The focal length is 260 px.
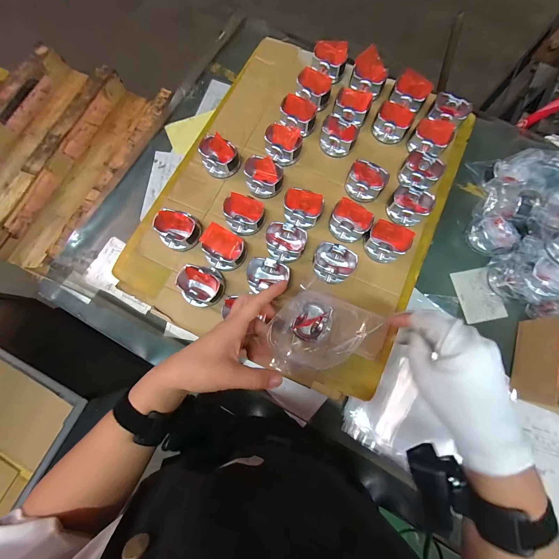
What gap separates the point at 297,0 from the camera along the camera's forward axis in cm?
145.8

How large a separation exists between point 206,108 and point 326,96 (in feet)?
0.941

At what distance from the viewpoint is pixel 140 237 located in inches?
18.96

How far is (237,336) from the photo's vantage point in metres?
0.279

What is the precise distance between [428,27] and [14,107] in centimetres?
233.4

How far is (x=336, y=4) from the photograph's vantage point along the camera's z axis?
144.7 cm

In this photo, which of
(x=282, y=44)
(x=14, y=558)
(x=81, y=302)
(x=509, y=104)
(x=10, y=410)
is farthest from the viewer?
(x=10, y=410)

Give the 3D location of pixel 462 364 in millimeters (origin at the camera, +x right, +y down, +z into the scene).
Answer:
(154, 71, 214)

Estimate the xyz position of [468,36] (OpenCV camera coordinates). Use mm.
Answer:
(1195, -1539, 1616)

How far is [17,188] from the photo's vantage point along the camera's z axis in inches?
44.93

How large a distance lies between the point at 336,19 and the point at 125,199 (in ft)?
5.794

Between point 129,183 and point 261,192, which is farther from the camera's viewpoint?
point 129,183

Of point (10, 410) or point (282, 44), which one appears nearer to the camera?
point (282, 44)

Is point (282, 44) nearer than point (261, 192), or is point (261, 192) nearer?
point (261, 192)

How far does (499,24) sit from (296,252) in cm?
231.2

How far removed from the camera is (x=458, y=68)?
1620 mm

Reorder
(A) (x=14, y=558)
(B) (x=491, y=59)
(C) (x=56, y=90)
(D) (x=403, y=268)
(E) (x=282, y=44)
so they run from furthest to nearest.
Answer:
(B) (x=491, y=59)
(C) (x=56, y=90)
(E) (x=282, y=44)
(D) (x=403, y=268)
(A) (x=14, y=558)

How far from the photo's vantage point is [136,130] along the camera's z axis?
126.9cm

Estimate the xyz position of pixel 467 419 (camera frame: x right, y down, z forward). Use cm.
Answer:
(15.3, 11.4, 20.8)

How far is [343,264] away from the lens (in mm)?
455

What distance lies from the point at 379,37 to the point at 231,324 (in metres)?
2.082

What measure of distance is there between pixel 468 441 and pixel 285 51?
0.746 meters

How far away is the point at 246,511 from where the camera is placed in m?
0.197
